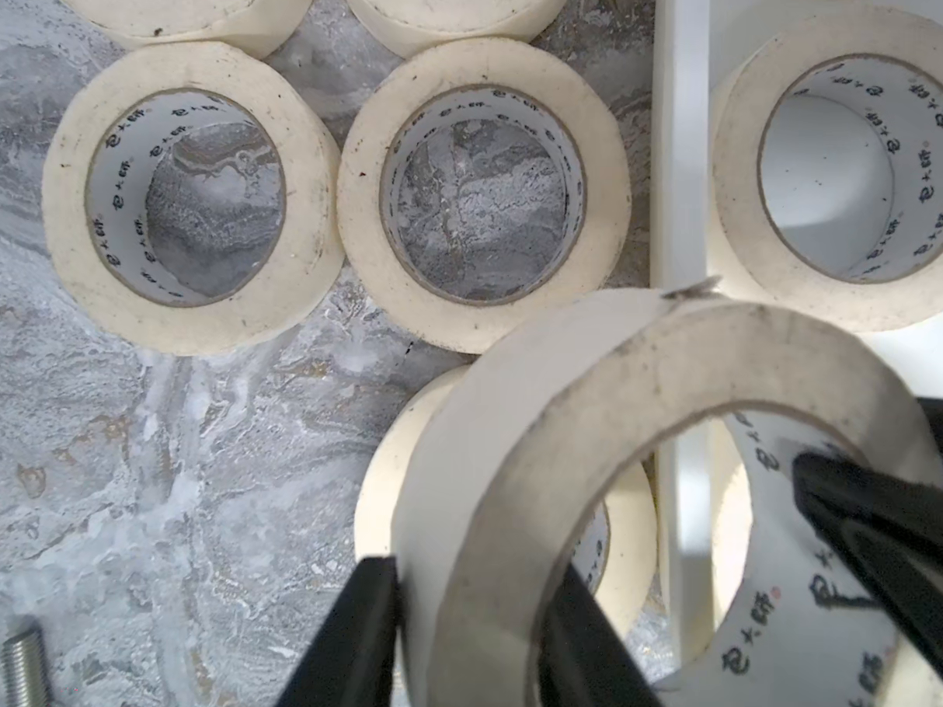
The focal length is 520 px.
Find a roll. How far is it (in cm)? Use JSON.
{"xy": [177, 87], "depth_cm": 20.5}
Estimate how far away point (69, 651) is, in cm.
23.9
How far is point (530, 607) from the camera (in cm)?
7.4
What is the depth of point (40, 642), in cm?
23.9
